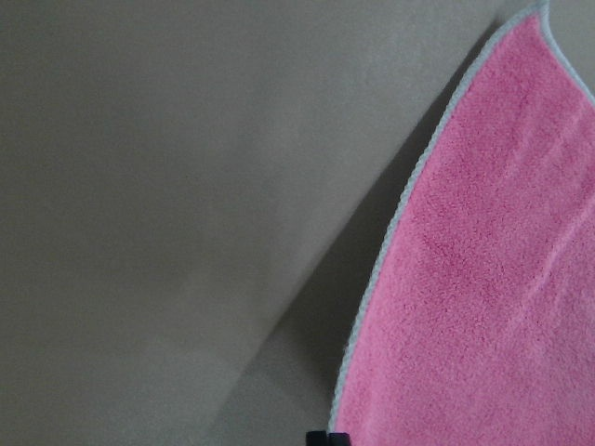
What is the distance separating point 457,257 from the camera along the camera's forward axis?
0.735ft

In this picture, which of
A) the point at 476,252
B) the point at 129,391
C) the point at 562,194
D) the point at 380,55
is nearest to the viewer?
the point at 129,391

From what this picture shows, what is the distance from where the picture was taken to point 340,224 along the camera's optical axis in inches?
8.02

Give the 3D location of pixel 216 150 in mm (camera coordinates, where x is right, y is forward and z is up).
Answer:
(-34, 179, 31)

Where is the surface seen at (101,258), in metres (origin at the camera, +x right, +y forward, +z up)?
(-0.076, 0.168, -0.013)

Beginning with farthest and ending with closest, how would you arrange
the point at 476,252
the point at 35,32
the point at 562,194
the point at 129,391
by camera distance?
1. the point at 562,194
2. the point at 476,252
3. the point at 129,391
4. the point at 35,32

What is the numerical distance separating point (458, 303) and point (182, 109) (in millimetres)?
164

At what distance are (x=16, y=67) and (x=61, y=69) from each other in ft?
0.047

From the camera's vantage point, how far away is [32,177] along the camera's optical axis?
15.7 cm

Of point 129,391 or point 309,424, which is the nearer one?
point 129,391

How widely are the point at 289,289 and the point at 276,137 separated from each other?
0.226 ft

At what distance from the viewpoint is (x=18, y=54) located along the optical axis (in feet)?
0.496

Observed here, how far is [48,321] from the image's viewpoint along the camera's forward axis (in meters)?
0.163

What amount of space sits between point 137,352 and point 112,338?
0.012 m

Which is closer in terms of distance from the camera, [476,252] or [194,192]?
[194,192]

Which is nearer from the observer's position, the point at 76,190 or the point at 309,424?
the point at 76,190

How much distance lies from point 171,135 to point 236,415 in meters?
0.126

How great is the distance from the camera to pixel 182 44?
0.171 metres

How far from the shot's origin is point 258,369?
19.6 cm

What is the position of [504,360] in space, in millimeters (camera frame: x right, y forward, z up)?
(114, 237, -75)

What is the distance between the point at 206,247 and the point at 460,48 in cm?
16.1

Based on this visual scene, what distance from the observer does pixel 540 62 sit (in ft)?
0.784

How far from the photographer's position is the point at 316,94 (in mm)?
193
